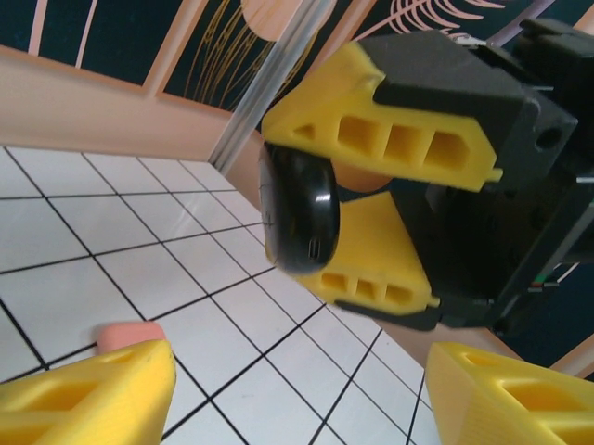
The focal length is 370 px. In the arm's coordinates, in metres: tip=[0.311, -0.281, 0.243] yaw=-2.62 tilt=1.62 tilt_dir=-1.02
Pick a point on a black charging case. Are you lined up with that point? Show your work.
Black charging case: at (299, 211)
Spot straight below the gripper: below the image
Offset right in the image ~ -0.018 m
Offset up in the image ~ 0.019 m
Image right, in the arm's axes = (cos(yaw), sin(yaw)) = (cos(-2.62), sin(-2.62)) = (-0.867, -0.498)
Image up, in the arm's axes = (-sin(yaw), cos(yaw)) = (0.498, -0.867)
Move = offset right * image right + offset up * image up = -0.018 * (-0.867, -0.498) + 0.019 * (0.498, -0.867) = (0.025, -0.008) m
New position = tip + move = (0.311, -0.281) + (0.025, -0.008) = (0.336, -0.289) m
Distance to move = sqrt(0.025**2 + (-0.008)**2) = 0.026 m
Lined up (within 0.02 m)? 0.026 >= 0.02, so no
